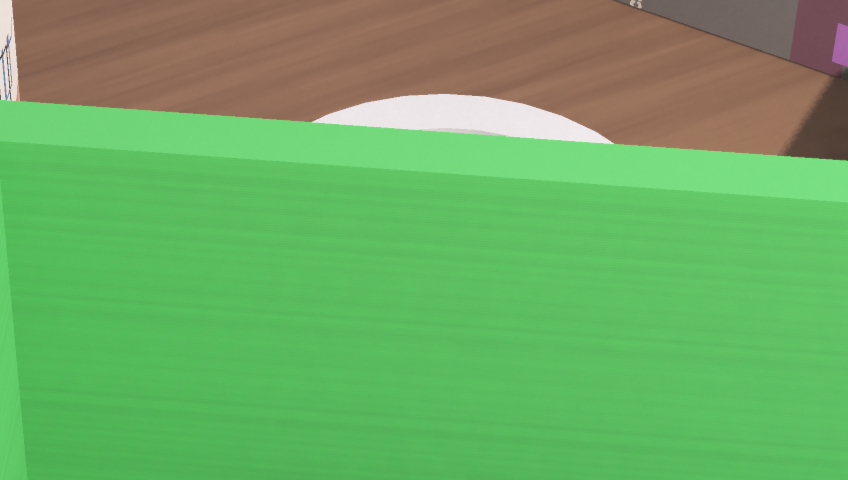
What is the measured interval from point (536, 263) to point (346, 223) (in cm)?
3.2

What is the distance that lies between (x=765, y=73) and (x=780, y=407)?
7.06 inches

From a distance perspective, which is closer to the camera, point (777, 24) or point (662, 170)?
point (662, 170)

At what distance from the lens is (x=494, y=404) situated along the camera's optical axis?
0.536 meters

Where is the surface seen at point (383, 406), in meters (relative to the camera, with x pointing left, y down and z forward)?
(0.007, 0.029, 0.539)

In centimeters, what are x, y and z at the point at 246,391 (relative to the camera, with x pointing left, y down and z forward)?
(3.1, 2.6, 53.8)

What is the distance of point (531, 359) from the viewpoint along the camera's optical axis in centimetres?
52.7

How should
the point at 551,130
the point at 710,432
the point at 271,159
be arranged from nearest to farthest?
1. the point at 271,159
2. the point at 710,432
3. the point at 551,130

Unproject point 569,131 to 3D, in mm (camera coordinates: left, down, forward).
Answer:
(-30, -22, 647)

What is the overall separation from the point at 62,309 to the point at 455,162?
75 mm

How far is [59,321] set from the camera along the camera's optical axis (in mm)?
529

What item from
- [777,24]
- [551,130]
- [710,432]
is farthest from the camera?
[777,24]

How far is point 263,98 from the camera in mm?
687

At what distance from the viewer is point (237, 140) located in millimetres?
502

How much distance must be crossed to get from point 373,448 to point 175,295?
0.160 ft

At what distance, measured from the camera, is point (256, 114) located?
68.3 centimetres

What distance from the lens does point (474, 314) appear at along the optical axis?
0.521 m

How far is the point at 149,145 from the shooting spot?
501mm

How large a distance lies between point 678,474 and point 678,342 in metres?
0.033

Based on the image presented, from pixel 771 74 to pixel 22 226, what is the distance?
236 millimetres

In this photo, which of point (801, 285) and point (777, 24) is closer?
point (801, 285)

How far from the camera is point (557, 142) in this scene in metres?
0.504
